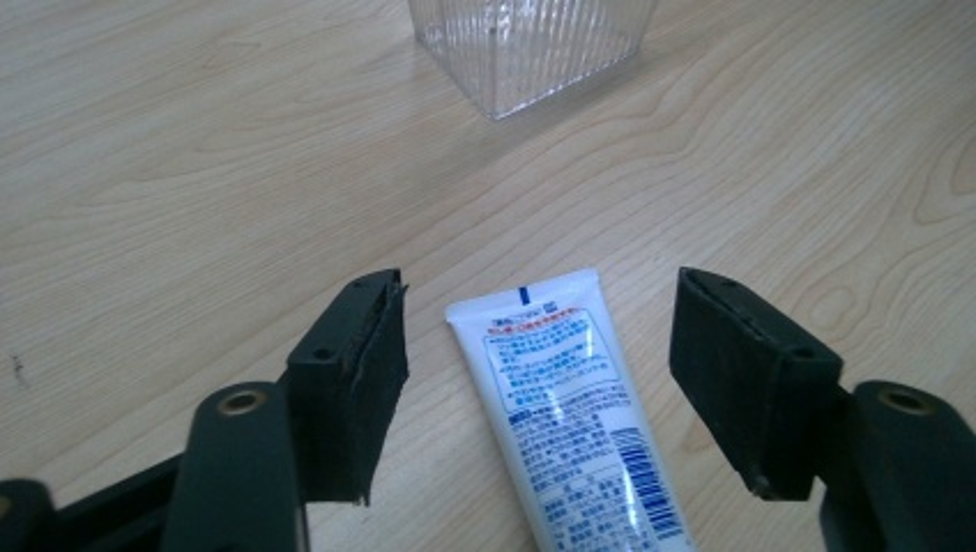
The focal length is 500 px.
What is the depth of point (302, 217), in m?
0.220
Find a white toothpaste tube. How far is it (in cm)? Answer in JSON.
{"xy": [532, 330], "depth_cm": 18.9}
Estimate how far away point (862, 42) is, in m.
0.273
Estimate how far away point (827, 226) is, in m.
0.220
